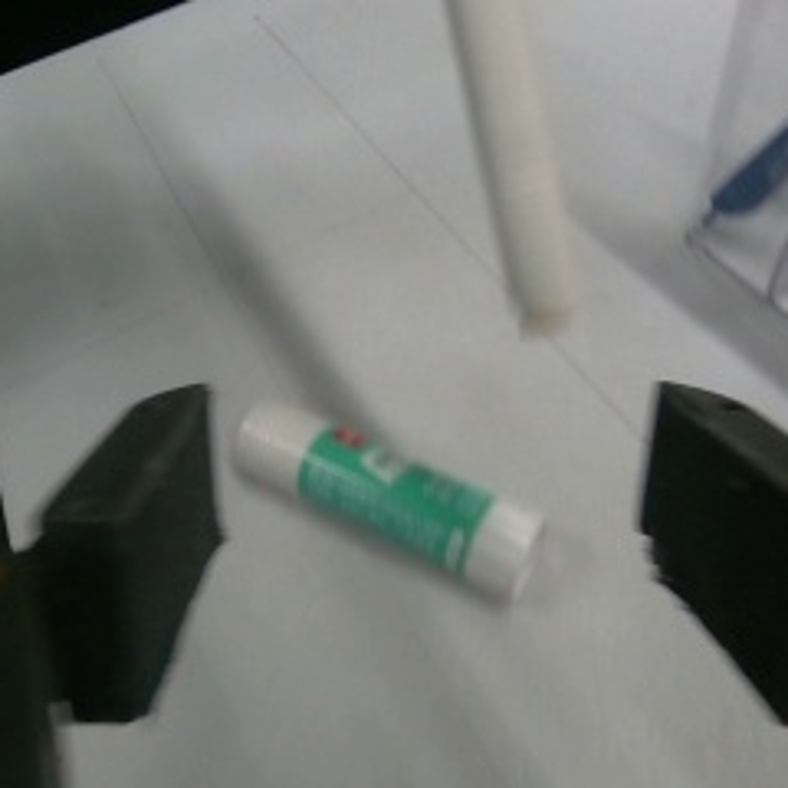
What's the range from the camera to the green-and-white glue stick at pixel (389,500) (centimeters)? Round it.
I'd estimate 20 centimeters.
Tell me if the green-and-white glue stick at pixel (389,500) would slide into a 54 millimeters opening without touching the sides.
yes
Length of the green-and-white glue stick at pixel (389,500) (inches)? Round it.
I'd say 4 inches.
